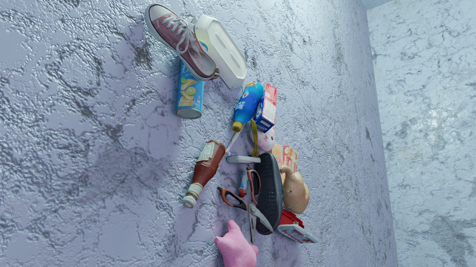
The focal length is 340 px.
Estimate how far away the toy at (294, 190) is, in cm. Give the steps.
Opposite edges: (288, 166), (294, 212)
True span parallel to the image plane ≈ 16.9 cm
Span in the image = √((294 − 288)² + (212 − 166)²) = 46 px
Distance from the camera = focal length × true span / span in the image = 340 × 16.9 / 46 = 124.9 cm
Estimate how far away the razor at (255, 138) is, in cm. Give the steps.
Opposite edges: (254, 121), (255, 157)
True span parallel to the image plane ≈ 11.9 cm
Span in the image = √((255 − 254)² + (157 − 121)²) = 36 px
Distance from the camera = focal length × true span / span in the image = 340 × 11.9 / 36 = 112.4 cm
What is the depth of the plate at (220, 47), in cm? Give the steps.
Opposite edges: (201, 15), (242, 84)
True span parallel to the image plane ≈ 26.1 cm
Span in the image = √((242 − 201)² + (84 − 15)²) = 80 px
Distance from the camera = focal length × true span / span in the image = 340 × 26.1 / 80 = 110.9 cm
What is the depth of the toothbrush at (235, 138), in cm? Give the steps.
Opposite edges: (238, 121), (229, 155)
True span parallel to the image plane ≈ 11.3 cm
Span in the image = √((238 − 229)² + (155 − 121)²) = 35 px
Distance from the camera = focal length × true span / span in the image = 340 × 11.3 / 35 = 109.8 cm
